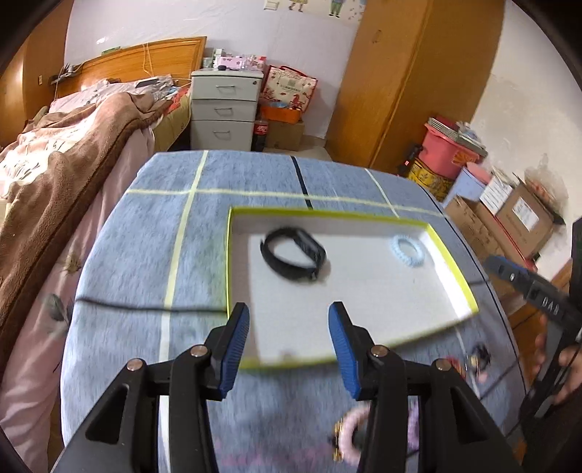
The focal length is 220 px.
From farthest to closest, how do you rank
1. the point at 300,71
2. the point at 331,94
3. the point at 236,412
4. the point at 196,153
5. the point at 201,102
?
the point at 331,94 → the point at 300,71 → the point at 201,102 → the point at 196,153 → the point at 236,412

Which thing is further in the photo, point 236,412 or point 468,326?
point 468,326

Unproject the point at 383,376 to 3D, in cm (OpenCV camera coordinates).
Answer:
(3.2, 4.2, 6.1)

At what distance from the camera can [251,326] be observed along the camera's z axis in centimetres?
17.1

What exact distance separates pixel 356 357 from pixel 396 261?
217mm

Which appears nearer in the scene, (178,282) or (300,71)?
(178,282)

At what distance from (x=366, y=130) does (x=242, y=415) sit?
51.58 inches

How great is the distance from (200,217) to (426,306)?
0.925 feet

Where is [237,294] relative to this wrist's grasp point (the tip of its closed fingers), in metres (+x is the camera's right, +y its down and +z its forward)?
(-0.043, 0.003, 0.056)

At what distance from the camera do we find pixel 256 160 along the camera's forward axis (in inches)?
13.81

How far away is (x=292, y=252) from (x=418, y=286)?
159mm

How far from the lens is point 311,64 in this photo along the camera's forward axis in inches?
48.06

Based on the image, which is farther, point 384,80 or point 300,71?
point 300,71

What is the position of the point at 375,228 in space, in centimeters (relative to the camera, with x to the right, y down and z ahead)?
(11.3, -2.8, 27.1)

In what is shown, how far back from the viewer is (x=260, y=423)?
123 millimetres

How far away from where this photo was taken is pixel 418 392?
0.198 ft

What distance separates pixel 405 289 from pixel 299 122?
1.553 meters

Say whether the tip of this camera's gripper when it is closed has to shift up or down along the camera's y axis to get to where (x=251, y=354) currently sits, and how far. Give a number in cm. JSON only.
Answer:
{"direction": "down", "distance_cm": 4.4}

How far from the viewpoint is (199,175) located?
295 mm

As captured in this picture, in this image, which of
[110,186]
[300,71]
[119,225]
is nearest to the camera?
[119,225]

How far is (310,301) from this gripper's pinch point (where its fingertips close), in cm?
7.2

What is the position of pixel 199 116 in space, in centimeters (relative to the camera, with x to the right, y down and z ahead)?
(-50.7, -76.6, 104.9)

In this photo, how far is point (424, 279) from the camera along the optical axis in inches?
9.73

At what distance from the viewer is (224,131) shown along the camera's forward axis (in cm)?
115.8

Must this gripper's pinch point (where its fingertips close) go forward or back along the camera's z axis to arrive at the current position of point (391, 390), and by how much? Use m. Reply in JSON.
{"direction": "back", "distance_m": 0.076}

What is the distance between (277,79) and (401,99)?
33.54 inches

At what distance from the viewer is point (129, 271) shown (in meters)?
0.174
